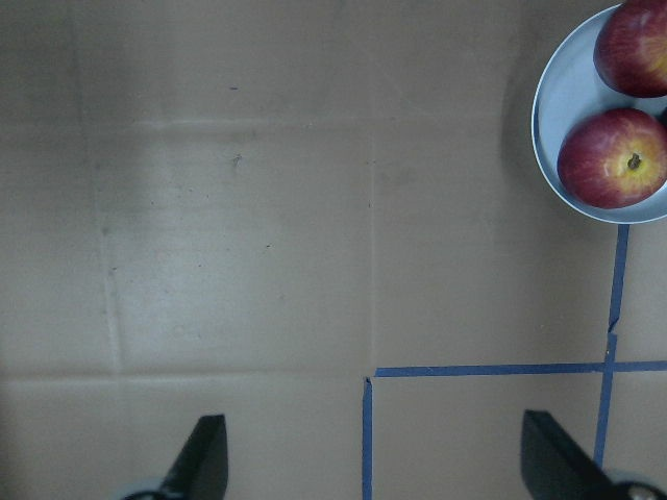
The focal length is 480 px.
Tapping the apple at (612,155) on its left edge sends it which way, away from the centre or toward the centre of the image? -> away from the centre
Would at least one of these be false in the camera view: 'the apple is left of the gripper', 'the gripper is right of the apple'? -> yes
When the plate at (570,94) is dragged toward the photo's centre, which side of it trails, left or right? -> right
